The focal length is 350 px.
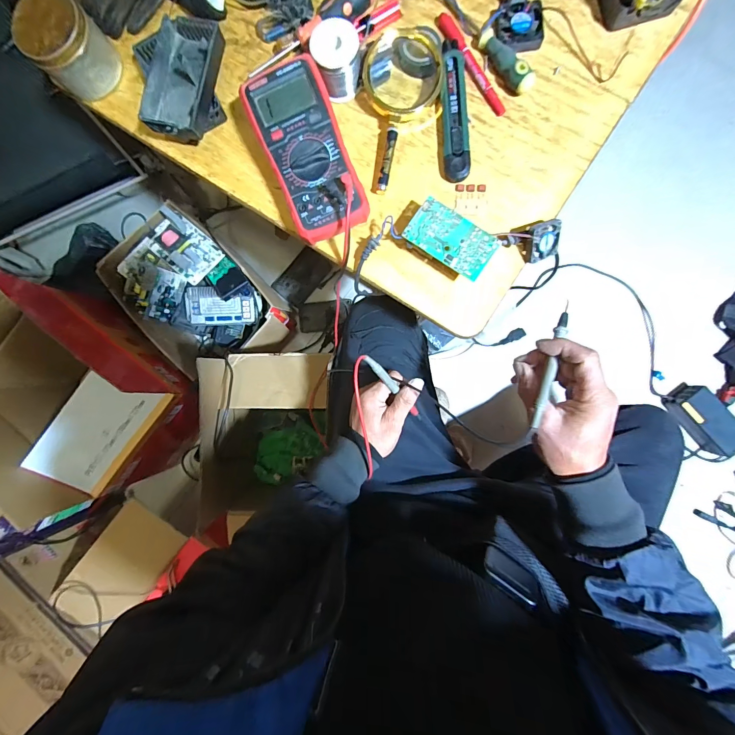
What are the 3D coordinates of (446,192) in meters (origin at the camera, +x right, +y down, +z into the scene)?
(0.094, -0.206, 0.411)

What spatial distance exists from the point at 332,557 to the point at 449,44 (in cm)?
57.5

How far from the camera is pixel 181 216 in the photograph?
803mm

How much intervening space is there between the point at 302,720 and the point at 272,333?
0.702 m

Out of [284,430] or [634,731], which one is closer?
[634,731]

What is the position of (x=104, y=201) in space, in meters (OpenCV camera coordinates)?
(-0.743, -0.468, 0.982)

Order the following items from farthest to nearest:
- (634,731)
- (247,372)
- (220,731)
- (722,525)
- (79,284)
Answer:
(79,284)
(722,525)
(247,372)
(634,731)
(220,731)

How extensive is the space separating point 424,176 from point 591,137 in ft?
0.629

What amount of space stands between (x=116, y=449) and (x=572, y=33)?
3.214 ft

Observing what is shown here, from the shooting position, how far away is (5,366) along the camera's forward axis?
2.508 ft

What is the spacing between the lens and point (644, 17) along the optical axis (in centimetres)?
38.7

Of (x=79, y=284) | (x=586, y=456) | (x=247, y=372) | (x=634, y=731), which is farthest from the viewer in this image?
(x=79, y=284)

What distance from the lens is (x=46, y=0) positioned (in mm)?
387

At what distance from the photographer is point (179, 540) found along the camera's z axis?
2.361 feet

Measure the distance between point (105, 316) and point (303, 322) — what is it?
609 mm

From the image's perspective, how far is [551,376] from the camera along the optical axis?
339mm

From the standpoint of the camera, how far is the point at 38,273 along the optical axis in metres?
0.973

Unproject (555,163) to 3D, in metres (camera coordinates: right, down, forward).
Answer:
(0.214, -0.233, 0.398)

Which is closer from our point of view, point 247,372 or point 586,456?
point 586,456

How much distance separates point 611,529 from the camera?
0.325 meters

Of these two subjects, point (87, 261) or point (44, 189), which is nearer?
point (44, 189)

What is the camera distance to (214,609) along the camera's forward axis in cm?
28.5

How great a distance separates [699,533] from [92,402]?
141.4cm
